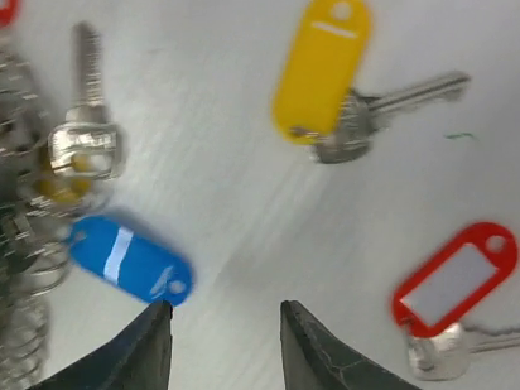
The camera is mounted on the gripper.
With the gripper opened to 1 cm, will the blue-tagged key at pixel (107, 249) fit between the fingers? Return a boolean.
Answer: false
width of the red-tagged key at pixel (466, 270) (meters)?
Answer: about 0.022 m
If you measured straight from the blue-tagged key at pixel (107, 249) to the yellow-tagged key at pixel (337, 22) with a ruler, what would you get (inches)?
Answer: about 4.2 in
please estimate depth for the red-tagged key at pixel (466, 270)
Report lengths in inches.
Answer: about 6.6 in
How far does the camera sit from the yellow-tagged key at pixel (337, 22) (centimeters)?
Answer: about 15.3 cm
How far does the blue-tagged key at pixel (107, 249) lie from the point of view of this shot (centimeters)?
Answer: about 17.6 cm
